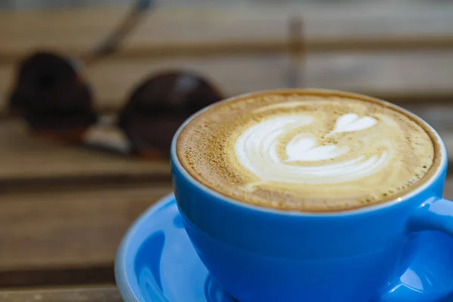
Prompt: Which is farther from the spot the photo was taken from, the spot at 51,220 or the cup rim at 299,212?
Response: The spot at 51,220.

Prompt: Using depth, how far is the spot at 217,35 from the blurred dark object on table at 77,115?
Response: Approximately 18.8 centimetres.

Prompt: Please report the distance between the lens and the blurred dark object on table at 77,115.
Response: Approximately 50.4 centimetres.

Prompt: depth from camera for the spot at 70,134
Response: Approximately 48.2 centimetres.

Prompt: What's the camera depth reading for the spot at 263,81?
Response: Approximately 57.9 centimetres.

